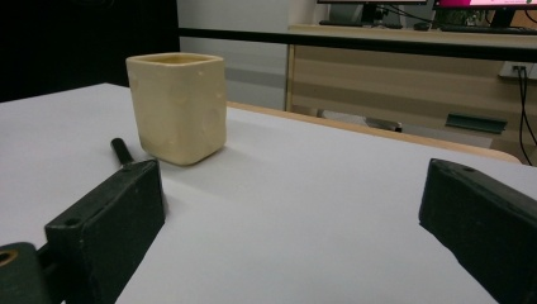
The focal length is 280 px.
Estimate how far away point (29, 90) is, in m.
0.925
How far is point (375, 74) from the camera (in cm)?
133.9
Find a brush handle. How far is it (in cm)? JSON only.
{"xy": [119, 151], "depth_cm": 30.5}
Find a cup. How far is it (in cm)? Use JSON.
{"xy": [177, 107], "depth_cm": 26.5}
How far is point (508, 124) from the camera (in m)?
1.162
